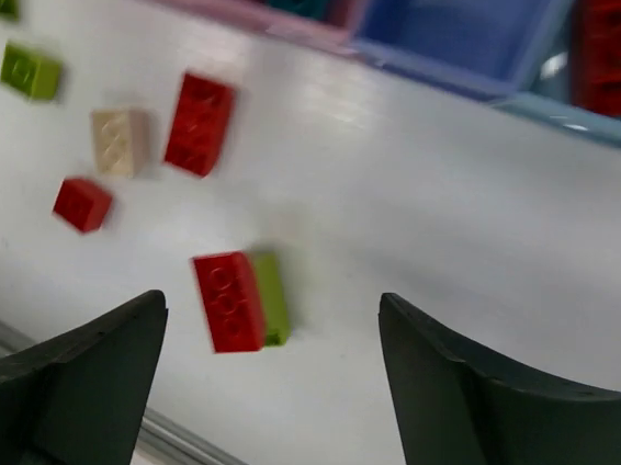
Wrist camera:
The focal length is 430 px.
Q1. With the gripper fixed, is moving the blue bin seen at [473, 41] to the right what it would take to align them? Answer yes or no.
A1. no

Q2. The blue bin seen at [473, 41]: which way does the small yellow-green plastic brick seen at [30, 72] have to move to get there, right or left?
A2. right

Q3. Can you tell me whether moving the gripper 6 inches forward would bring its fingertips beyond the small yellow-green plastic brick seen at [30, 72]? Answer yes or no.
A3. no

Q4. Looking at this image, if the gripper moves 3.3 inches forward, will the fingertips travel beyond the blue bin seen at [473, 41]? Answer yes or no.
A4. no

